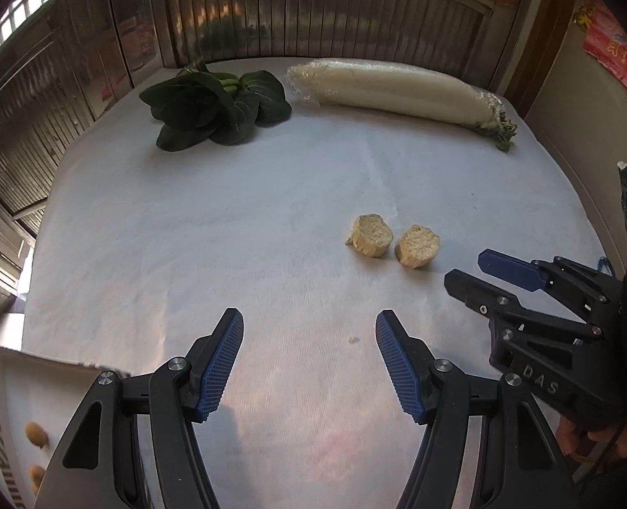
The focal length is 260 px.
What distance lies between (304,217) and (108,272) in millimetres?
179

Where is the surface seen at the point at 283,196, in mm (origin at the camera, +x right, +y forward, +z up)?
(-25, 215, 50)

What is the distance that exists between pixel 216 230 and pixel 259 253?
42 mm

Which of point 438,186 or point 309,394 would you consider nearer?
point 309,394

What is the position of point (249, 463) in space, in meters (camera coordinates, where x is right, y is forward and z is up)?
(-0.040, 0.119, -0.131)

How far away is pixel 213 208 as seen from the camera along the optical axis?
20.6 cm

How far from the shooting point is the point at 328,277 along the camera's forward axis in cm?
18.3

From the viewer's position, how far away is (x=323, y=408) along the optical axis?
0.141 metres

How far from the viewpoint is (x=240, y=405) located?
0.452ft

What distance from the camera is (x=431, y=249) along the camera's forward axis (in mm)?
178

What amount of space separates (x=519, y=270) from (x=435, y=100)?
241 millimetres

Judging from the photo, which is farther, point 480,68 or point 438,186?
point 480,68

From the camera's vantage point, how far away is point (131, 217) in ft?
0.647

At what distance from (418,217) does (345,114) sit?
0.529 feet

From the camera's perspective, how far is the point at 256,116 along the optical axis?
241 millimetres

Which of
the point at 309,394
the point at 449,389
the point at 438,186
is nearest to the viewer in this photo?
the point at 449,389

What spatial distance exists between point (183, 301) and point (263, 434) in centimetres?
10.7

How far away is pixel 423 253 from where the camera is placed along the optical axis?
17.6cm

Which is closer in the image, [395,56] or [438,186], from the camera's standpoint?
[438,186]

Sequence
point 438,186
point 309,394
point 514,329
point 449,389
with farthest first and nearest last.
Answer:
point 438,186
point 309,394
point 514,329
point 449,389

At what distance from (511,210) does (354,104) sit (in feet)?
0.756

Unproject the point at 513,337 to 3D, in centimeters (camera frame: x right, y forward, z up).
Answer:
(9.1, 8.7, -3.8)

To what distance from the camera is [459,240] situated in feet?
0.677
